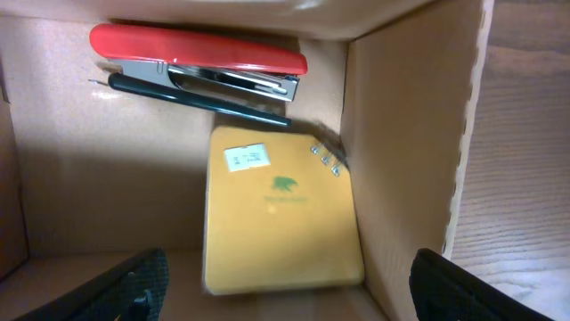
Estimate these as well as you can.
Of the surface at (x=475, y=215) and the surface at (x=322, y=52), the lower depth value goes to the surface at (x=322, y=52).
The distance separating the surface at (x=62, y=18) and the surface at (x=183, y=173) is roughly 9.6 cm.
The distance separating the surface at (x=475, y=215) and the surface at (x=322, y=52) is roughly 16.9 cm.
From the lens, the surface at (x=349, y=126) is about 16.9 cm away.
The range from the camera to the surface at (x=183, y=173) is 17.2 cm.
